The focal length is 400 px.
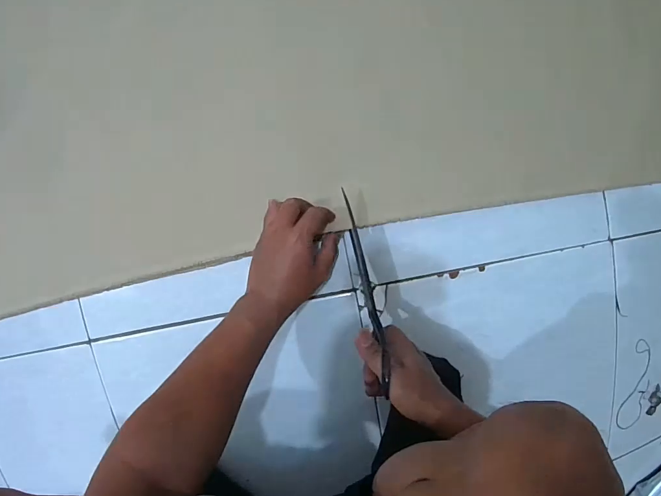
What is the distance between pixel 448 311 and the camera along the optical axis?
0.495m

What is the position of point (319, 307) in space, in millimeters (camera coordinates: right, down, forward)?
(-14, 75, 499)

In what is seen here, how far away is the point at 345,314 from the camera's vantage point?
1.639 feet

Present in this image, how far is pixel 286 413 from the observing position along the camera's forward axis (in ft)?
1.657

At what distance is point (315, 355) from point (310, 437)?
4.86 inches

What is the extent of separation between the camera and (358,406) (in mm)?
504

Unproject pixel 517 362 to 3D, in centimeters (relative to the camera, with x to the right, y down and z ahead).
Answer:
(26.4, 15.3, 49.5)

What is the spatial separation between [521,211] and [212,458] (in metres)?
0.466

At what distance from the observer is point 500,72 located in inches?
16.78

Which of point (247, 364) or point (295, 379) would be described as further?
point (295, 379)

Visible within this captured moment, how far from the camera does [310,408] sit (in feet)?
1.653

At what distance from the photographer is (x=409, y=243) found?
19.48 inches

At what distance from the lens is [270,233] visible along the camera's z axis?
425 mm

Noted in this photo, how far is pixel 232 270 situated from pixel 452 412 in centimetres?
33.6

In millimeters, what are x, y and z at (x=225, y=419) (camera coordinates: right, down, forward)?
(-94, 151, 322)

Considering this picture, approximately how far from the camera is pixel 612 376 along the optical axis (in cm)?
50.0

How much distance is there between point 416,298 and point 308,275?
0.514 feet

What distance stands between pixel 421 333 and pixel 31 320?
1.947 ft

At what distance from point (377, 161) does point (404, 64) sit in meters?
0.126
